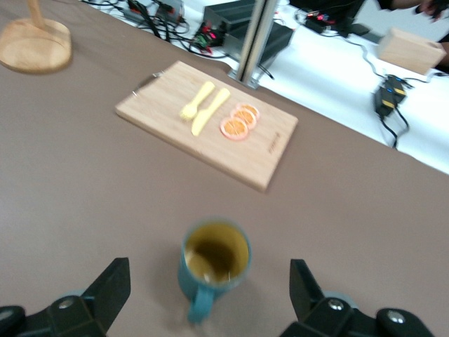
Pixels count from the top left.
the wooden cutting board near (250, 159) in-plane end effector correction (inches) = 2.2 to the right, 2.1 up
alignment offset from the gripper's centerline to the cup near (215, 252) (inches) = 0.2 to the left, 2.7 down
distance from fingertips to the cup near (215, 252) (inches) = 8.7
